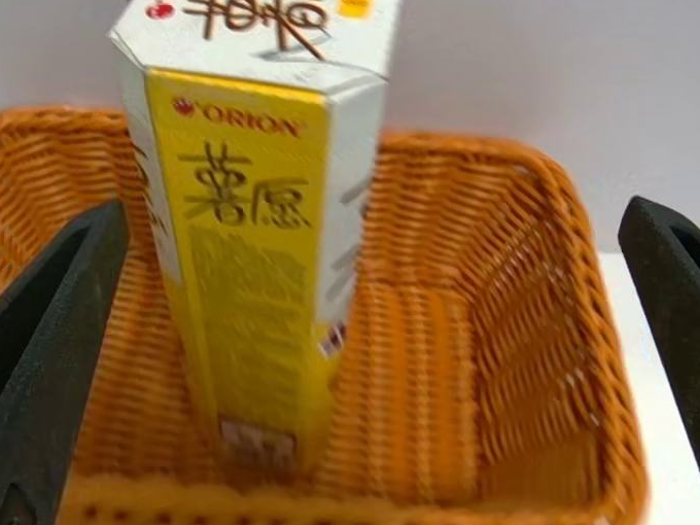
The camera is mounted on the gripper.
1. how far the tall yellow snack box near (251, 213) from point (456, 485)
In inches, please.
Point (456, 485) lies at a distance from the tall yellow snack box near (251, 213) of about 8.0 inches.
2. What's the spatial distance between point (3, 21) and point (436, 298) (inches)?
Going straight from point (3, 21) to point (436, 298) covers 10.2 inches.
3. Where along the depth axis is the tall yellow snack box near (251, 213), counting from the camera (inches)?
The tall yellow snack box near (251, 213) sits 6.4 inches from the camera.
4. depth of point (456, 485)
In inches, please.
Relative to the camera, point (456, 485) sits at a depth of 12.3 inches.
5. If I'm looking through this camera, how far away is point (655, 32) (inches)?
In camera coordinates, point (655, 32) has a depth of 12.0 inches.
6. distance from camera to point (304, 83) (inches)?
The z-distance from the camera to point (304, 83) is 5.3 inches.
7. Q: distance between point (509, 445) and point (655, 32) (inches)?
Straight-line distance, point (509, 445) to point (655, 32): 7.8 inches.
